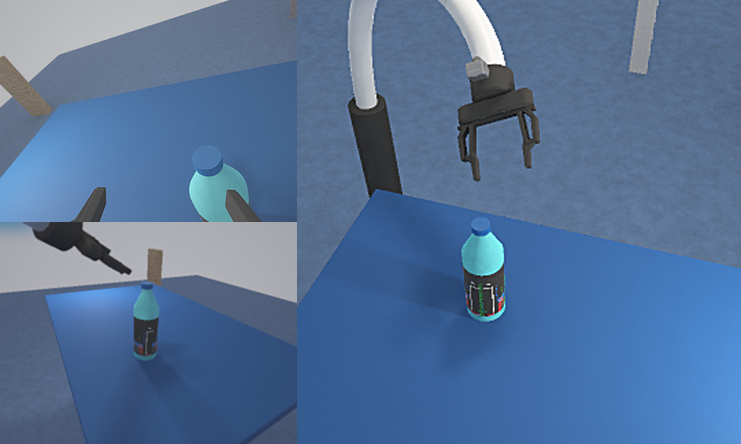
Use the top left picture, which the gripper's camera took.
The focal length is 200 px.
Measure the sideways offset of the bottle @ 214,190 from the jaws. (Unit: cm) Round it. 6 cm right, roughly.
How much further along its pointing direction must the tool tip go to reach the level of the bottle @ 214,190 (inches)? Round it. Something like 3 in.
